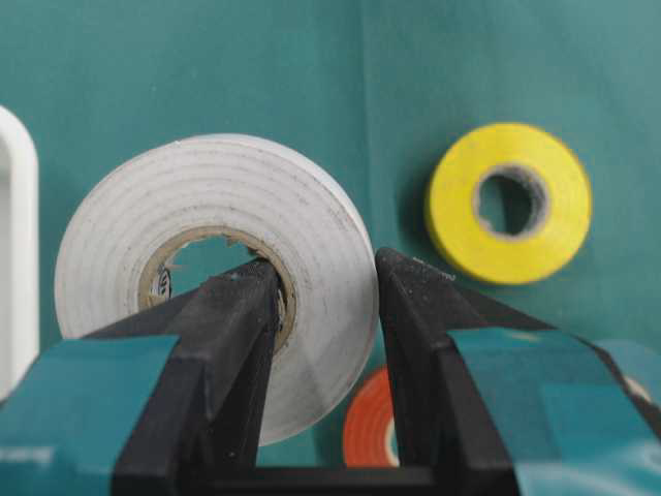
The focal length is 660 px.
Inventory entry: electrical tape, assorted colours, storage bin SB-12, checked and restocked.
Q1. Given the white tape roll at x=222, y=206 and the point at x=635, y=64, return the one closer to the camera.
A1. white tape roll at x=222, y=206

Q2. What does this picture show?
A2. A gripper with black and teal fingers is at a large white roll of tape, with a yellow roll and a red roll nearby on a teal surface.

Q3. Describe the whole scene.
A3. A black gripper with teal coverings on its fingers reaches in from the bottom, with one finger over the hole of a large white tape roll and the other just outside its edge. A smaller yellow roll sits at the upper right, and a red roll is partly hidden behind the gripper. Everything is on a teal surface, and part of a white object shows at the left edge.

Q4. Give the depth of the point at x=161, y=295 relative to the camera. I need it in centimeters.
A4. 15.0

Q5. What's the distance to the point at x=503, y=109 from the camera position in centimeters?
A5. 32.6

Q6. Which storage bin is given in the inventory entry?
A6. The storage bin is SB-12.

